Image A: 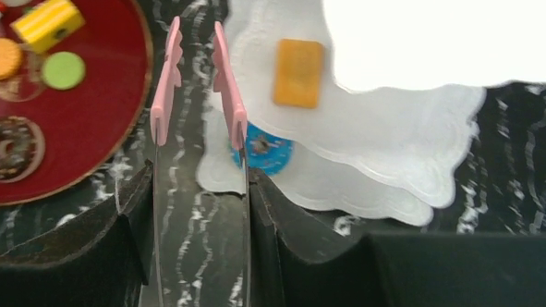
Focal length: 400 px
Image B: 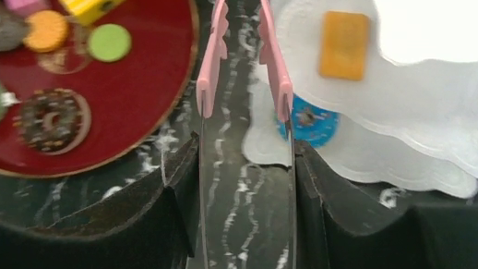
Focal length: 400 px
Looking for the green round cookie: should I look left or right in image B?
left
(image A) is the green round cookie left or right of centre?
left
